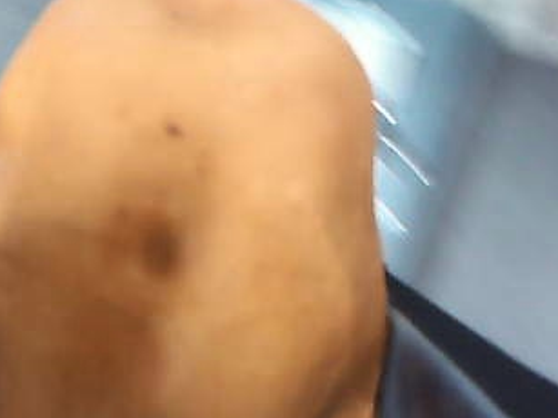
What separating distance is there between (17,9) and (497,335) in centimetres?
26.4

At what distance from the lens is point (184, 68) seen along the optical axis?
95mm

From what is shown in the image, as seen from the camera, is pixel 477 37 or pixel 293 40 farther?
pixel 477 37

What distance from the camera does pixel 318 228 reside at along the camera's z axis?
97 mm

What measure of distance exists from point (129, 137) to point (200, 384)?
28 millimetres

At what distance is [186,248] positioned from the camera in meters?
0.090

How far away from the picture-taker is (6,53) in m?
0.391

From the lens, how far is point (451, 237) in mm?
331

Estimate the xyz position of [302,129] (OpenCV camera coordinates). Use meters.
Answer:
(0.003, -0.009, 0.098)

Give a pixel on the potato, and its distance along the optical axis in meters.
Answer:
(169, 237), 0.090 meters

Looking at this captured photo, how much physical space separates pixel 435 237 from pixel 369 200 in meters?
0.228

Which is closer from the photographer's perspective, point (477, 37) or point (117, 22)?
point (117, 22)

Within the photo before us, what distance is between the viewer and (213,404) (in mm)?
90

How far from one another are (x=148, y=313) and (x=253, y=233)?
1.5 cm

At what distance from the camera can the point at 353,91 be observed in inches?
4.23

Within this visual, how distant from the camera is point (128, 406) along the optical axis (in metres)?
0.091

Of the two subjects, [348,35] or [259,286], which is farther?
[348,35]

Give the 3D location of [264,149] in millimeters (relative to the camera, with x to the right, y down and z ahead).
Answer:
(-2, -7, 94)
